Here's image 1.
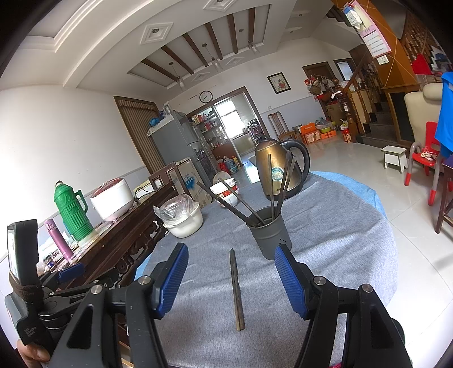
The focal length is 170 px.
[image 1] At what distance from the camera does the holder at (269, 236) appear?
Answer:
1.1 feet
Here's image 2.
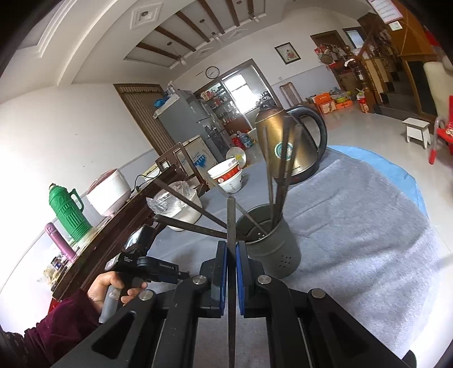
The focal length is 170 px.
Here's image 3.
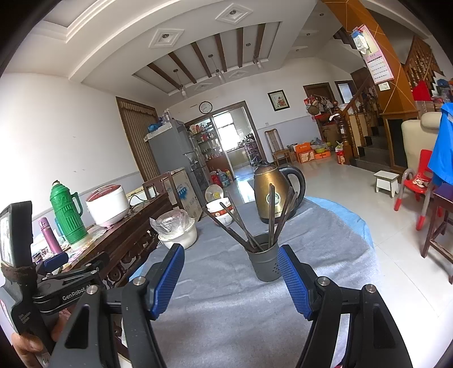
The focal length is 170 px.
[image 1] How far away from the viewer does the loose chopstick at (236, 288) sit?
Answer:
1.1 feet
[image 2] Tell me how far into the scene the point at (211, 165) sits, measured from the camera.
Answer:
8.4 feet
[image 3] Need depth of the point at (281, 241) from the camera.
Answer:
1.7 feet
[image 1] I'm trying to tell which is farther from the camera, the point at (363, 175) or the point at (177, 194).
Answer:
the point at (363, 175)
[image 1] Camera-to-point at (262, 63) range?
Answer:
12.0 feet
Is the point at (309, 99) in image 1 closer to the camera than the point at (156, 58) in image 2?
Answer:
no
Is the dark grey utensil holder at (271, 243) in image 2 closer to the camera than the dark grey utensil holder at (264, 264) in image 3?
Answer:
yes
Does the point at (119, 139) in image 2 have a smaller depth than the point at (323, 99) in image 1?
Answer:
yes
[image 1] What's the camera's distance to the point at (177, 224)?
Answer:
2.2 feet
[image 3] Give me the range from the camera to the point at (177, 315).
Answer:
1.2 feet
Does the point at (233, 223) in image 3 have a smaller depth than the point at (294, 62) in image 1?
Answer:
yes
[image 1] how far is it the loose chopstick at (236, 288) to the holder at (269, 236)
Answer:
0.4 feet
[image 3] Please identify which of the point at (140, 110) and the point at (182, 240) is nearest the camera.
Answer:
the point at (182, 240)
